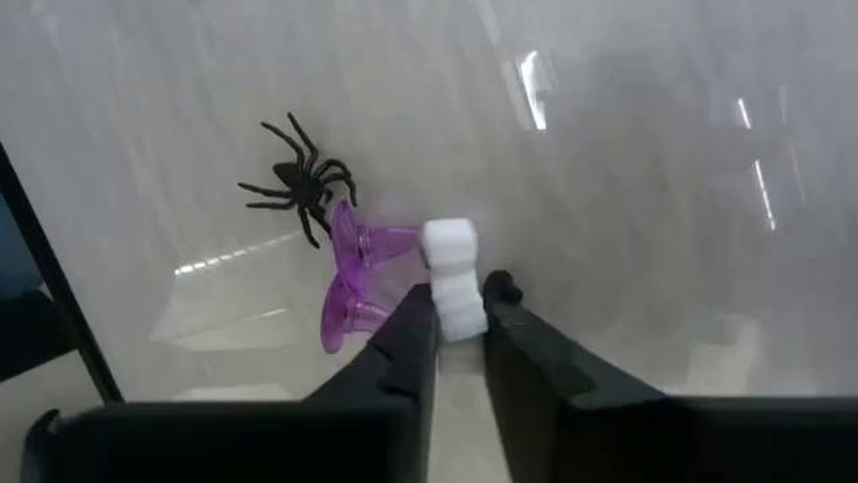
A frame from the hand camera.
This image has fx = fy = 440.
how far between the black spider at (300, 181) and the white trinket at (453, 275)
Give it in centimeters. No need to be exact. 4 cm
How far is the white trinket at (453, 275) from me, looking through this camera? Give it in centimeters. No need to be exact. 9 cm
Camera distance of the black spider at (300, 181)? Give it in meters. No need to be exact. 0.09 m
